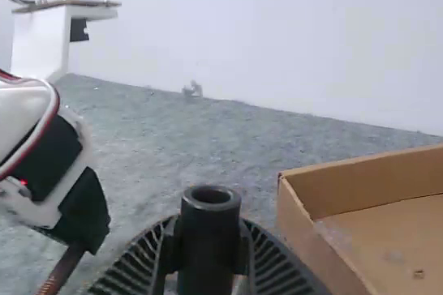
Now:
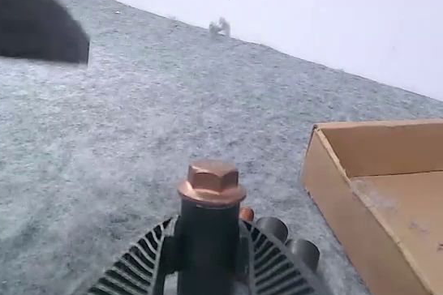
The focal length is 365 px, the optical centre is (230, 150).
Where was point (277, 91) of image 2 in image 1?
[250, 143]
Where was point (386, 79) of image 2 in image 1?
[352, 117]
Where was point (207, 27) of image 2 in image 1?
[180, 91]
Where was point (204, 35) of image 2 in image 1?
[178, 99]
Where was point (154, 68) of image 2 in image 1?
[132, 137]
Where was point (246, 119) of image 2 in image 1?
[222, 174]
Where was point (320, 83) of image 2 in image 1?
[291, 129]
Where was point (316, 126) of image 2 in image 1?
[280, 174]
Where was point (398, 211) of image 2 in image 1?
[372, 244]
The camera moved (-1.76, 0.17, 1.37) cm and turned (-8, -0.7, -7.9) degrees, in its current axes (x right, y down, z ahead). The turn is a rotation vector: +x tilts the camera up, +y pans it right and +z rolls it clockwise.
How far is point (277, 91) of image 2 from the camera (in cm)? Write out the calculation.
Same point in image 1: (250, 143)
Lens distortion: small
With the camera's turn undone = (250, 143) rotated by (8, 0.7, 7.9) degrees = (259, 95)
Disparity in x = 259 - 277 = -18 px
Pixels from centre = 259 - 230 = 29 px
Depth = (focal length × move right - pixels from centre × move ahead) / disparity = (365 × (-1.76) - 29 × 1.37) / (-18) = (-642.4 - 39.73) / (-18) = -682.13 / (-18) = 37.9 cm
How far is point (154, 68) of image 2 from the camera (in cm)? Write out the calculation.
Same point in image 1: (132, 137)
Lens distortion: small
With the camera's turn undone = (132, 137) rotated by (8, 0.7, 7.9) degrees = (141, 72)
Disparity in x = 141 - 154 = -13 px
Pixels from centre = 141 - 230 = -89 px
Depth = (focal length × move right - pixels from centre × move ahead) / disparity = (365 × (-1.76) - (-89) × 1.37) / (-13) = (-642.4 - (-121.93)) / (-13) = -520.47 / (-13) = 40.0 cm
